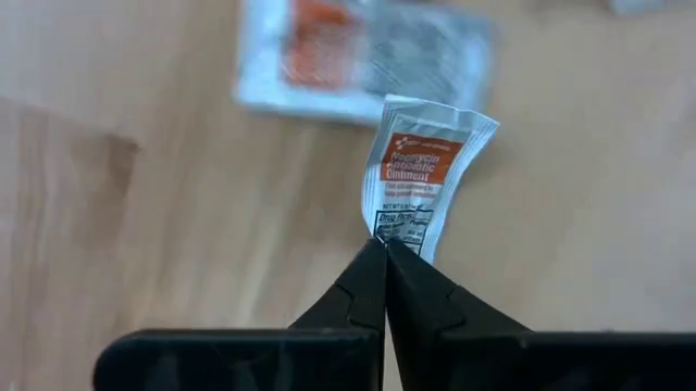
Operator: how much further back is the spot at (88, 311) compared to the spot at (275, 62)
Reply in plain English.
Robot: Around 2.1 cm deeper.
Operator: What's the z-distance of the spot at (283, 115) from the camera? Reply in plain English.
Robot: Roughly 9.6 cm.
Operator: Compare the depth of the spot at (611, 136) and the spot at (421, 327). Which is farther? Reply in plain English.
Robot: Looks like the spot at (611, 136).
